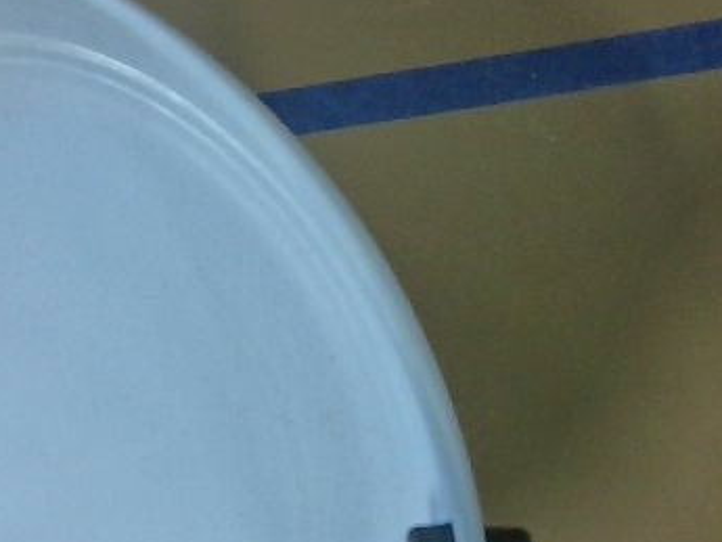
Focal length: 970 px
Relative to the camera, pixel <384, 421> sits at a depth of 169 mm.
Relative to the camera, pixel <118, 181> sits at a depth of 179 mm.
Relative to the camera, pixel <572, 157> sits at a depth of 197 mm.
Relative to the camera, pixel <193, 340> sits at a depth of 186 mm.
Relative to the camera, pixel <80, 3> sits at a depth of 171 mm.
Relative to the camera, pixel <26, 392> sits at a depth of 203 mm.
